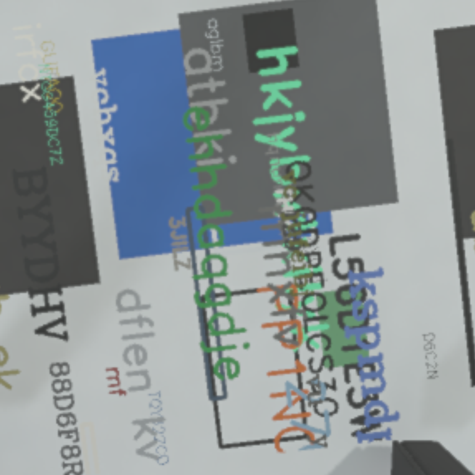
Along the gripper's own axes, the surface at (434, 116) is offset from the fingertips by 5.4 cm to the right, 7.0 cm up and 1.0 cm forward.
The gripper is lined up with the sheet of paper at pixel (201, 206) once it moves 0.5 cm to the right and 5.1 cm up.
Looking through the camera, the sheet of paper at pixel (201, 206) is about 12.5 cm away.
